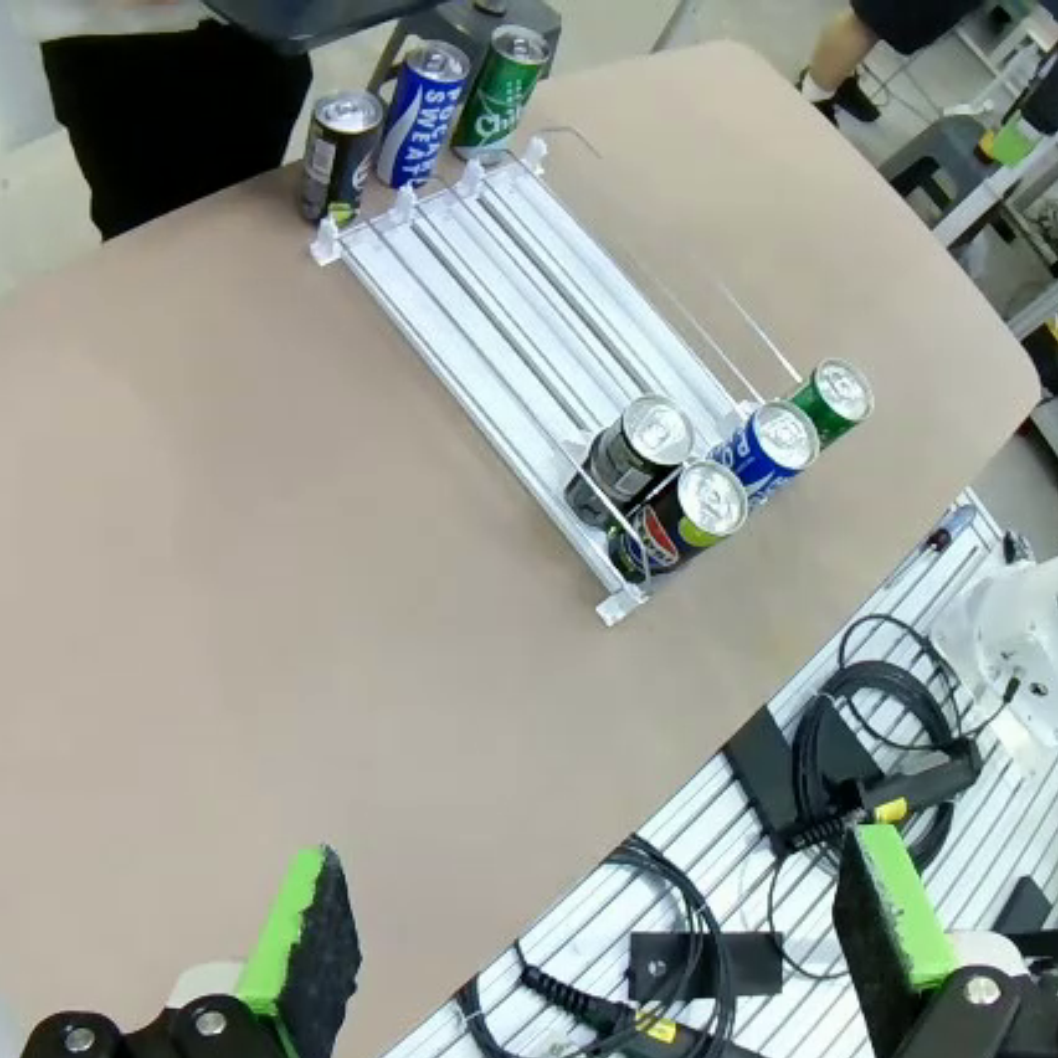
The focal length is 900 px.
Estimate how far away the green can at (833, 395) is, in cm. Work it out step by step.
Real size ≈ 4.8 cm
Endpoints: (815, 370), (854, 425)
Size in pixels = √((854 − 815)² + (425 − 370)²) = 67 px
Distance from the camera = focal length × real size ÷ size in pixels = 900 × 4.8 ÷ 67 = 64.5 cm
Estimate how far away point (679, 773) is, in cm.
64.1
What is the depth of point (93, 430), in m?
0.57
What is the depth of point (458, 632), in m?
0.62
